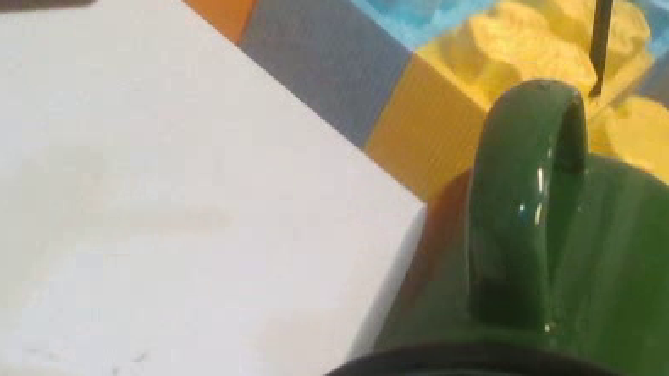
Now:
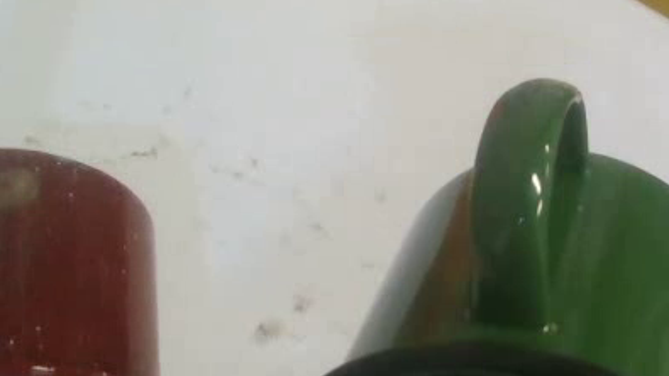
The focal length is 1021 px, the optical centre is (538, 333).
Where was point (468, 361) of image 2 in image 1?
moved
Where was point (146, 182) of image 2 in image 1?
out of view
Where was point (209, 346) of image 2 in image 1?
out of view
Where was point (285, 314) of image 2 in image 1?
out of view
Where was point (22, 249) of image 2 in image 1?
out of view
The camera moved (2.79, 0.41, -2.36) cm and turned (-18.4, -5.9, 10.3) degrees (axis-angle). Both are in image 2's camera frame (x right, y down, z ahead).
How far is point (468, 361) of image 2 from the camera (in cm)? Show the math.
Same point in image 1: it moved, so can't triangulate
Estimated depth ≈ 14.6 cm
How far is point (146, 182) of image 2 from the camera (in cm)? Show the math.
Same point in image 1: out of view, so can't triangulate
Estimated depth ≈ 47.4 cm
